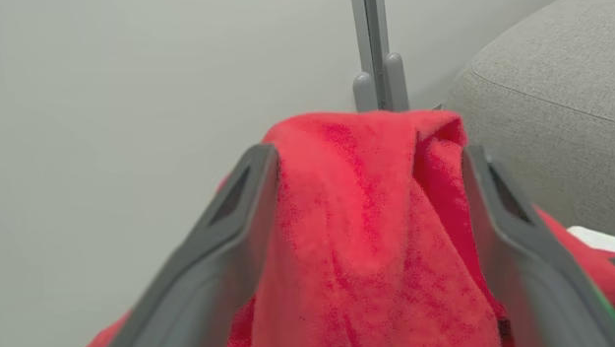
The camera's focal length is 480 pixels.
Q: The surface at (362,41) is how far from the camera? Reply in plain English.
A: Estimated at 29.4 inches.
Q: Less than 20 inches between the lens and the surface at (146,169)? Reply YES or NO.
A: NO.
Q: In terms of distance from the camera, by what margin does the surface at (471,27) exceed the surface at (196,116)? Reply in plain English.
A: I'd say 11.0 inches.
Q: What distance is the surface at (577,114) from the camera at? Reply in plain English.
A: Around 16.6 inches.
